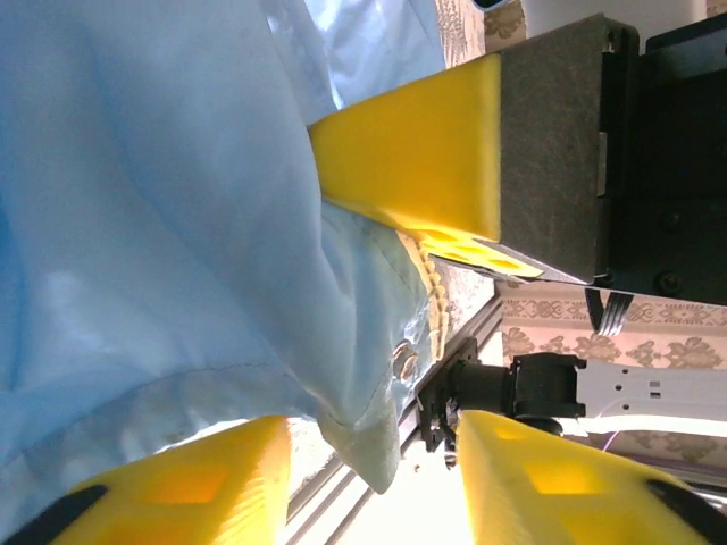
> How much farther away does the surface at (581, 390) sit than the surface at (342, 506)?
About 0.115m.
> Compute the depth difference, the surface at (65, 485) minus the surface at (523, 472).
About 0.081m.
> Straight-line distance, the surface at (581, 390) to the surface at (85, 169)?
About 0.444m.
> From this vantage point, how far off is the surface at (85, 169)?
About 0.147m.
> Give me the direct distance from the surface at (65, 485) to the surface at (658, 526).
About 0.173m.
